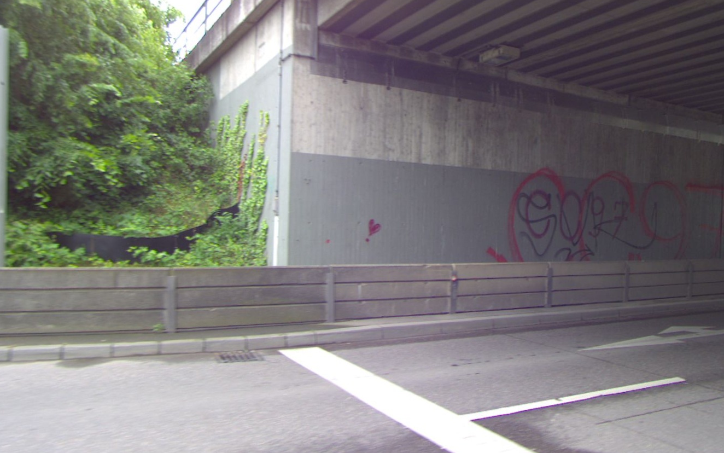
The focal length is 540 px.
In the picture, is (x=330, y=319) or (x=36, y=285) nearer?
(x=36, y=285)

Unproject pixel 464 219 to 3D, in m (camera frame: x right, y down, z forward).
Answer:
(2.21, -0.14, 11.72)

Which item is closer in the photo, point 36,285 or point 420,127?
point 36,285

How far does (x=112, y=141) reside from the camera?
12.3 m

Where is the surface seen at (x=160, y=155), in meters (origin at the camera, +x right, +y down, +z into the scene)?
(-5.14, -1.74, 13.62)

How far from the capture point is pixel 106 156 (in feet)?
35.7

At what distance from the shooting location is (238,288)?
6.99 m

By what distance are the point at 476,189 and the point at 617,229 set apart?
4958 millimetres

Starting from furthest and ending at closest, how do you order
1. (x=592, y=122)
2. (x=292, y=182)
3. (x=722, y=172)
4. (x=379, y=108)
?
(x=722, y=172)
(x=592, y=122)
(x=379, y=108)
(x=292, y=182)

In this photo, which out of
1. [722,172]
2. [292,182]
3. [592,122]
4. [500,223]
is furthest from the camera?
[722,172]

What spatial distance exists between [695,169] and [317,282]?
13.6 m

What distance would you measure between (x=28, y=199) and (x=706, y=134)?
59.5 feet

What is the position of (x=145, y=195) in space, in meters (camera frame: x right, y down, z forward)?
(-4.79, -0.66, 11.80)

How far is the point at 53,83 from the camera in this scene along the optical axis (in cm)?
1098

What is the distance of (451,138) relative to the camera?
1147cm

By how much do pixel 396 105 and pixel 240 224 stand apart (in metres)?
4.09

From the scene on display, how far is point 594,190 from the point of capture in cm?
1386

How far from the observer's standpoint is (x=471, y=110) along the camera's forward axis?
11.7 m

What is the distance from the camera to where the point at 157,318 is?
6.56m

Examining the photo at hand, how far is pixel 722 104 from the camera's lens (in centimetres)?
1581

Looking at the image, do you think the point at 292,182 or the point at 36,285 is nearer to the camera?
the point at 36,285

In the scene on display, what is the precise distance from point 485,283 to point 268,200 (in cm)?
438

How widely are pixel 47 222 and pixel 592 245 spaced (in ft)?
40.6
